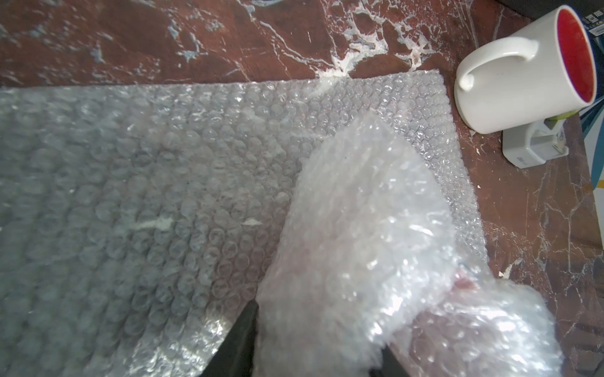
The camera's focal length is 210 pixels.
Q: Tell me the distance from the viewpoint to the grey tape dispenser near <535, 147>. No need to be exact. Reply in plain English.
A: Looking through the camera, the grey tape dispenser near <535, 147> is about 25 cm away.
Q: Work out how far the point at <87, 341> is from the camera's viewpoint. No need to be exact. Reply in plain English.
A: The point at <87, 341> is at a depth of 10 cm.
Q: Which of these is closer to the viewer: the point at <167, 303> or the point at <295, 168>? Reply in plain English.
A: Comparing the point at <167, 303> with the point at <295, 168>, the nearer to the camera is the point at <167, 303>.
Q: Depth reading at the point at <261, 166>? No need to be exact. Reply in plain English.
A: The estimated depth of the point at <261, 166> from the camera is 14 cm.
Q: Range to the point at <237, 192>? No need to be exact. Reply in plain English.
A: From where the picture was taken, the point at <237, 192> is about 14 cm away.
Q: Give me the depth of the point at <76, 350>. No need to be exact. Reply in plain English.
A: Relative to the camera, the point at <76, 350> sits at a depth of 10 cm.
Q: Checking: how far is the point at <89, 165> from my camera right now? No need to be exact. Reply in plain English.
A: The range from the camera to the point at <89, 165> is 11 cm.
